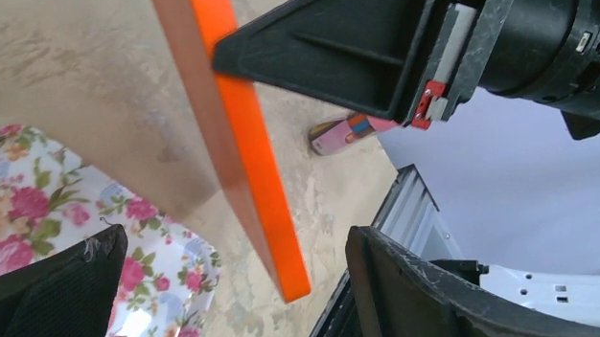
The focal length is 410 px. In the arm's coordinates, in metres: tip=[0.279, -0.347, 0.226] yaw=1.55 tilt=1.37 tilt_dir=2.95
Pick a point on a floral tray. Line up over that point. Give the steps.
Floral tray: pixel (25, 200)
Going straight down, the gripper lands at: (61, 303)
Offset right in the image ≈ -0.041 m
Offset up in the image ≈ 0.066 m
Image right, in the arm's axes = (cos(yaw), sin(yaw)) = (cos(1.55), sin(1.55)) = (0.021, 1.000)
Image up, in the arm's axes = (-sin(yaw), cos(yaw)) = (-1.000, 0.021)
Move = offset right × image right + offset up × image up = -0.041 × (0.021, 1.000) + 0.066 × (-1.000, 0.021) = (-0.067, -0.040) m
Target = tip + move = (0.279, -0.347) + (-0.067, -0.040) = (0.212, -0.387) m
Length of the move = √((-0.067)² + (-0.040)²) = 0.078 m
Lined up already (within 0.02 m)? 0.078 ≥ 0.02, so no
